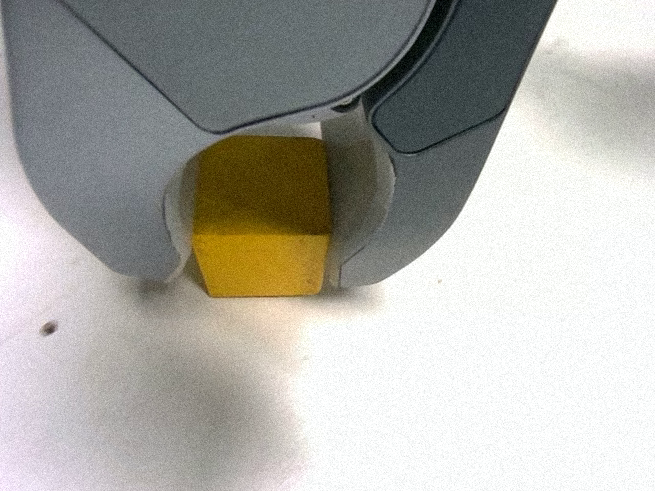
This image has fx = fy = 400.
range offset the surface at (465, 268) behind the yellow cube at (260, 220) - 5.9 cm
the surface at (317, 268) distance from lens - 12.9 cm
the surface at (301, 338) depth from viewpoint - 14.3 cm
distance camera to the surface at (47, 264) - 14.1 cm
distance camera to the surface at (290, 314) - 14.7 cm
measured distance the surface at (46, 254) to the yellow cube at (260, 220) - 9.0 cm
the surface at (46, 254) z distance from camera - 14.4 cm
